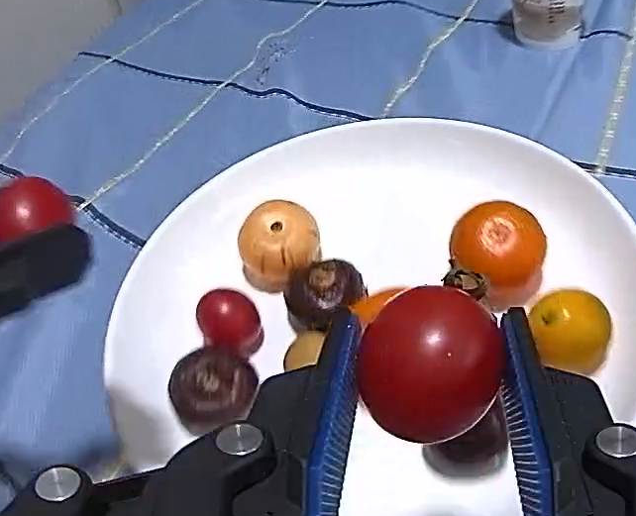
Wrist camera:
the spot at pixel (175, 357) distance from viewpoint: 30 centimeters
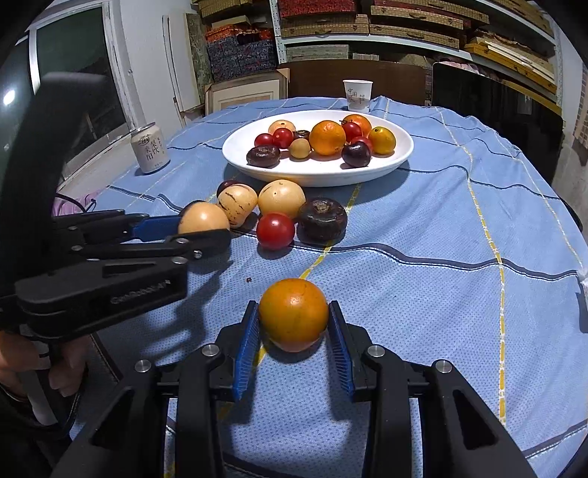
the spot at pixel (222, 272) distance from viewpoint: 17 centimeters
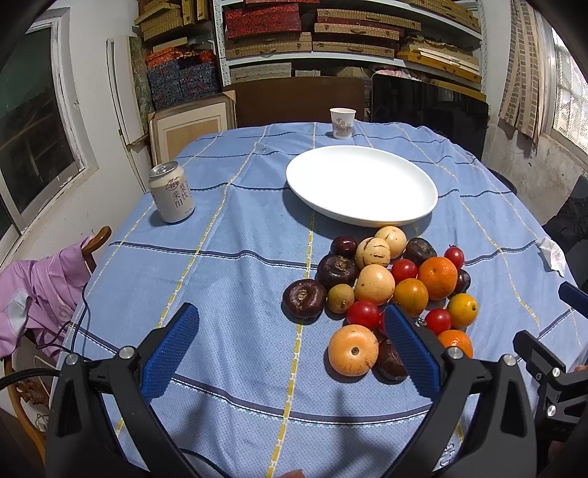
the spot at pixel (417, 294) distance from viewpoint: 19 centimeters
